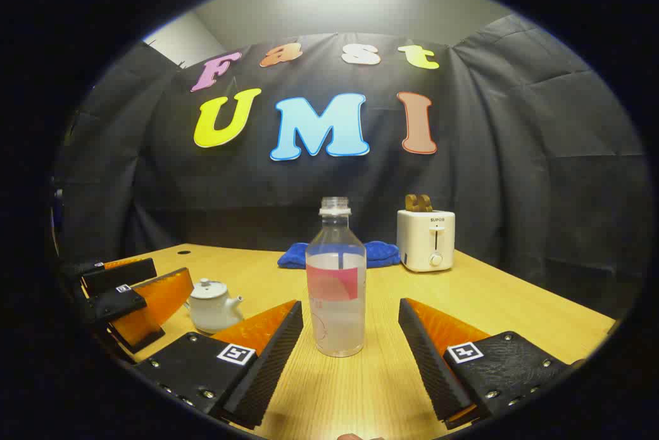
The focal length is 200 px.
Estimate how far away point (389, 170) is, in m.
0.681
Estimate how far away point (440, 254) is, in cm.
43.6
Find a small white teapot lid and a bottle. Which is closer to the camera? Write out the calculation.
Small white teapot lid: at (209, 290), depth ≈ 19.4 cm
Bottle: at (335, 250), depth ≈ 16.9 cm
Depths: 16.9 < 19.4
Closer: bottle
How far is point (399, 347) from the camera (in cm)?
19.2
